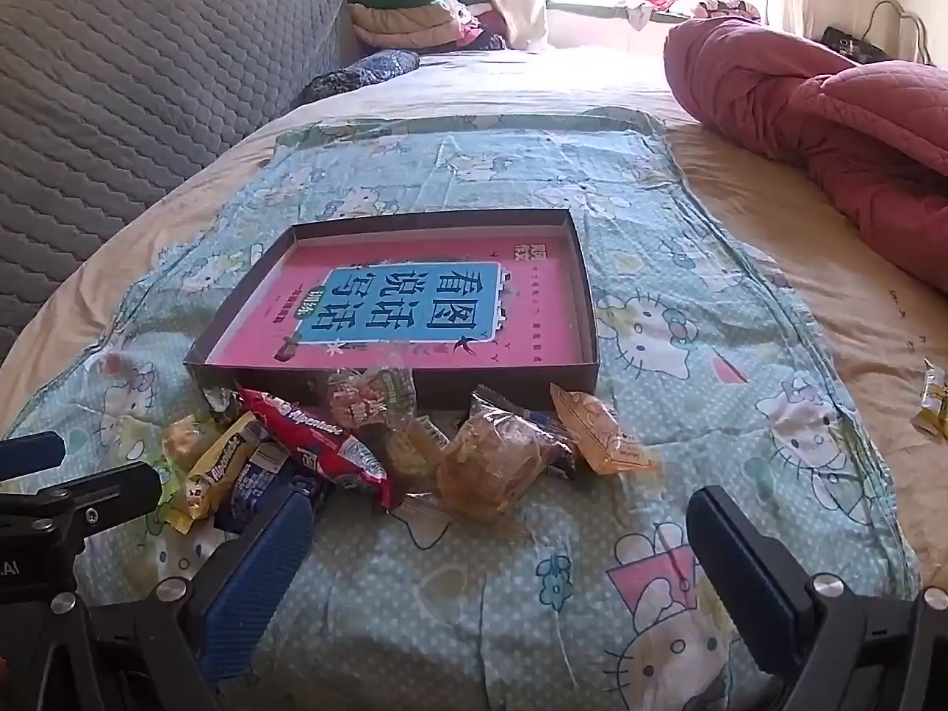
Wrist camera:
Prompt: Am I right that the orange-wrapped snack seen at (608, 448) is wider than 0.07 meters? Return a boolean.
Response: false

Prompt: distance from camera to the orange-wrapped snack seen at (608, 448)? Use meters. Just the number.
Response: 0.228

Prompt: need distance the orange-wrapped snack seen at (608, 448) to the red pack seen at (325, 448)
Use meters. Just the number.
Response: 0.152

